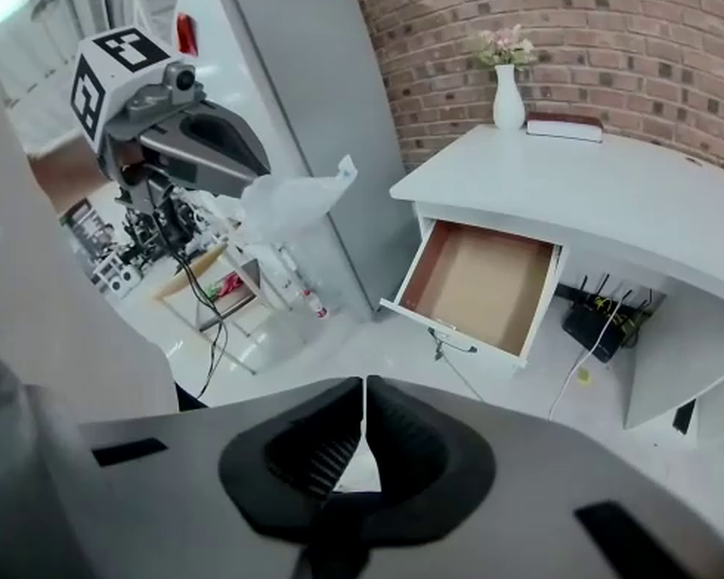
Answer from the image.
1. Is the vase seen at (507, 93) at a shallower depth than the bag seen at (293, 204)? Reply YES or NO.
NO.
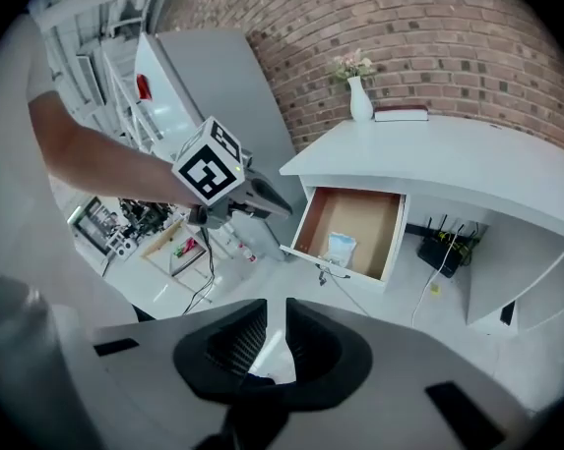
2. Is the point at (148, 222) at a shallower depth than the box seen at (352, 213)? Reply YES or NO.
NO.
